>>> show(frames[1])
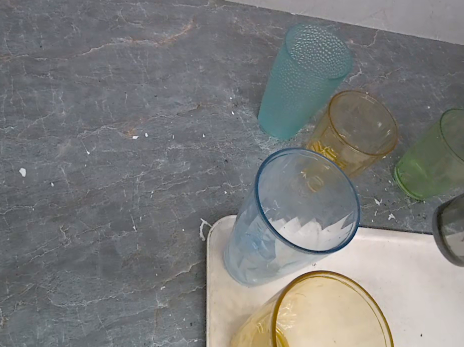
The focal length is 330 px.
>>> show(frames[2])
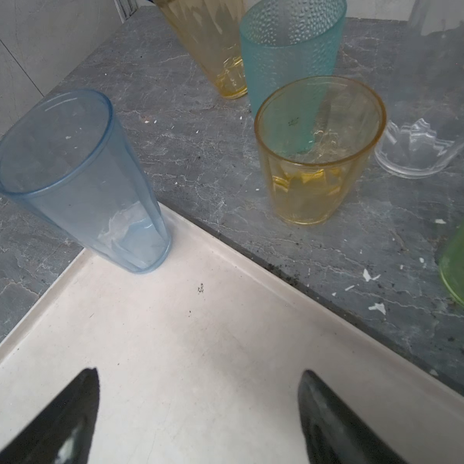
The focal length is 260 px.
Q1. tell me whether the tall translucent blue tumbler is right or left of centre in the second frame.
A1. left

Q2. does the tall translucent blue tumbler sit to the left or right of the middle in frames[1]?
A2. right

